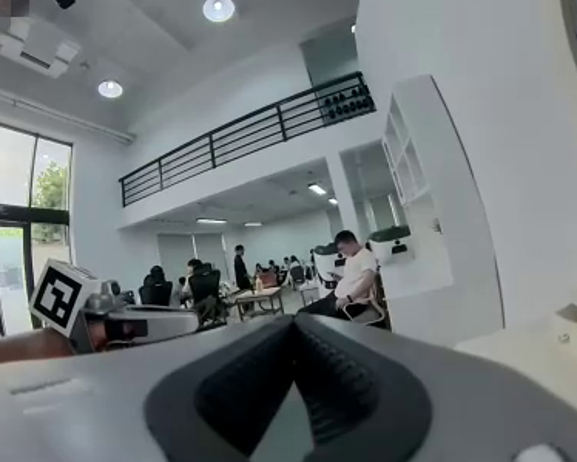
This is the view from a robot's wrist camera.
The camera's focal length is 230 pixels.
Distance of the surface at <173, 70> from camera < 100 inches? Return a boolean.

false

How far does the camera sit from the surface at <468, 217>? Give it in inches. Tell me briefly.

The surface at <468, 217> sits 41.2 inches from the camera.

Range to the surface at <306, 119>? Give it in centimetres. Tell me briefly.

The camera sees the surface at <306, 119> at a depth of 393.5 centimetres.

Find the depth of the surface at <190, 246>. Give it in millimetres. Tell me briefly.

The surface at <190, 246> lies at roughly 7432 millimetres from the camera.

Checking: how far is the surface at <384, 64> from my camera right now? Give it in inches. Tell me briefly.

The range from the camera to the surface at <384, 64> is 74.5 inches.

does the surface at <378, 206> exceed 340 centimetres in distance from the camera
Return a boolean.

true

